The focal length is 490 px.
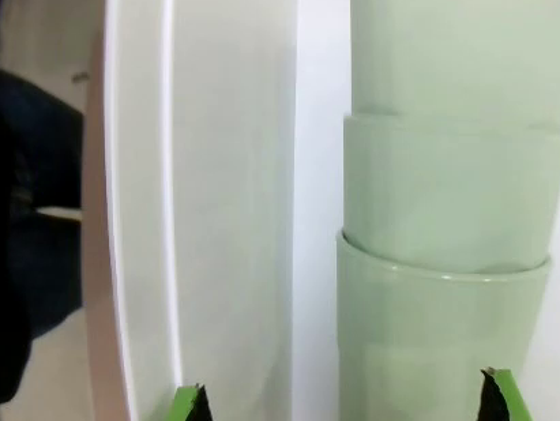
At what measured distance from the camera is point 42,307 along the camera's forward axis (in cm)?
46.6

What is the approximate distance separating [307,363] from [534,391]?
0.489ft

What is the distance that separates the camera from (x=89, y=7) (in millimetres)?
1408

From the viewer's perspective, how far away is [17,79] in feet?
1.545

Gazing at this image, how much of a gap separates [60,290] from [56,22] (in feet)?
4.211

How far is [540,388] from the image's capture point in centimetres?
26.9

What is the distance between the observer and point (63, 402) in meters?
1.419

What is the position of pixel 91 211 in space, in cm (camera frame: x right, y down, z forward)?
(-14.3, 0.0, 35.8)

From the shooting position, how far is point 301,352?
29.8 cm

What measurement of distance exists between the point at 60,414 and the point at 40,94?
1.301 meters

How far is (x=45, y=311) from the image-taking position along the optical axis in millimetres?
473

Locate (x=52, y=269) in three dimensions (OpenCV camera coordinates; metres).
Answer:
(-0.241, 0.058, 0.482)

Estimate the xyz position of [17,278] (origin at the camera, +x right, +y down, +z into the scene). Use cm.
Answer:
(-25.2, 6.1, 42.4)

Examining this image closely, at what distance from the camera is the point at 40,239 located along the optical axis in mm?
468

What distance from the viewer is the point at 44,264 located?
469 mm
